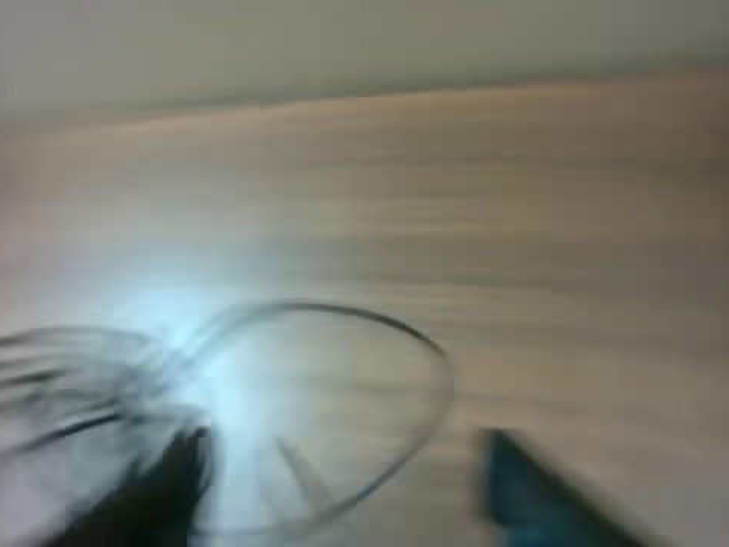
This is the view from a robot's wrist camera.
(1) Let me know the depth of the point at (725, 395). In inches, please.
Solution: About 15 in
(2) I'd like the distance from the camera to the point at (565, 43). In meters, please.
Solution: About 0.49 m
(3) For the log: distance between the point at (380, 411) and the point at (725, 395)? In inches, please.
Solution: About 10 in
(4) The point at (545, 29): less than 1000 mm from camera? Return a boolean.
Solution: True
